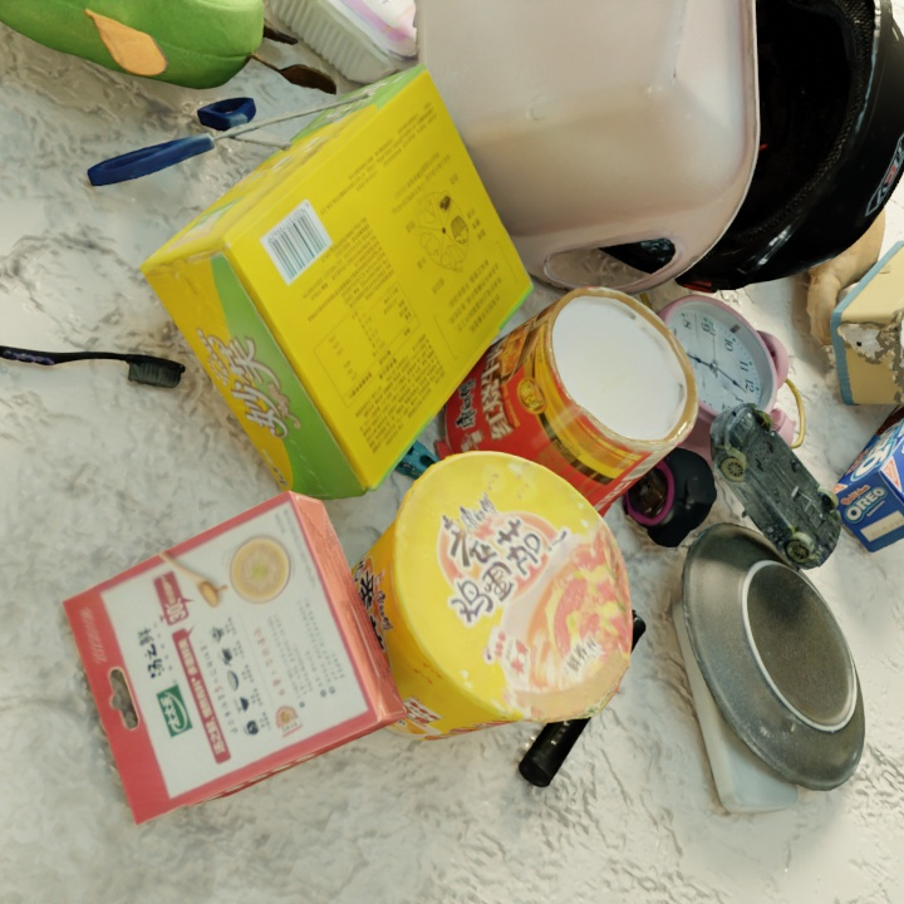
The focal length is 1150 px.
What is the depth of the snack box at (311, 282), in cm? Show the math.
Edge pixels: (211, 383), (492, 202)
Physical span ~ 18.8 cm
Apparent span = sqrt((492 - 211)**2 + (383 - 202)**2) = 334 px
Distance from the camera = focal length * physical span / apparent span = 1150 * 18.8 / 334 = 64.7 cm
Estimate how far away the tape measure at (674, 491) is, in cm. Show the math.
Edge pixels: (639, 526), (707, 462)
Physical span ~ 6.0 cm
Apparent span = sqrt((707 - 639)**2 + (526 - 462)**2) = 93 px
Distance from the camera = focal length * physical span / apparent span = 1150 * 6.0 / 93 = 74.2 cm
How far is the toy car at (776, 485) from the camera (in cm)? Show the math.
Edge pixels: (716, 416), (830, 555)
Physical span ~ 11.7 cm
Apparent span = sqrt((830 - 716)**2 + (555 - 416)**2) = 180 px
Distance from the camera = focal length * physical span / apparent span = 1150 * 11.7 / 180 = 74.8 cm
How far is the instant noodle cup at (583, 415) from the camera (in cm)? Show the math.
Edge pixels: (444, 458), (625, 294)
Physical span ~ 14.8 cm
Apparent span = sqrt((625 - 444)**2 + (458 - 294)**2) = 244 px
Distance from the camera = focal length * physical span / apparent span = 1150 * 14.8 / 244 = 69.8 cm
